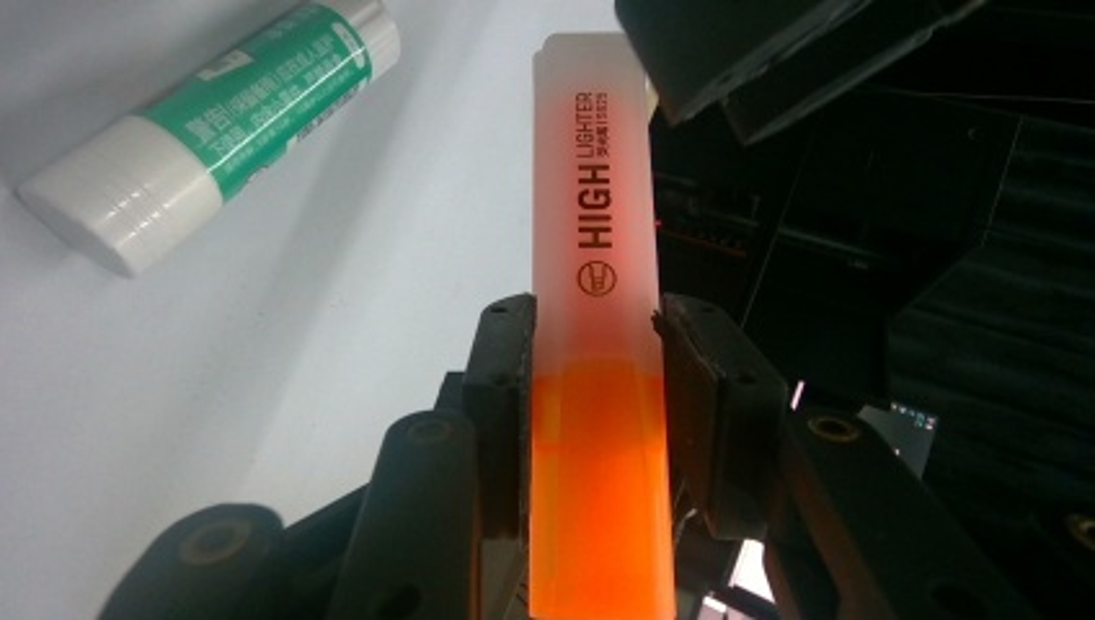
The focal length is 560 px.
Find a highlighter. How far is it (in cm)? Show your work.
Position in the image: (597, 388)
Opposite edges: (534, 330), (650, 325)
Size in pixels = √((650 - 534)² + (330 - 325)²) = 116 px
True size ≈ 1.8 cm
Depth = focal length × true size / size in pixels = 560 × 1.8 / 116 = 8.7 cm
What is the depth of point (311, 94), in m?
0.14
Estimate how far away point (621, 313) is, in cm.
8.7
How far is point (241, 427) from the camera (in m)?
0.19
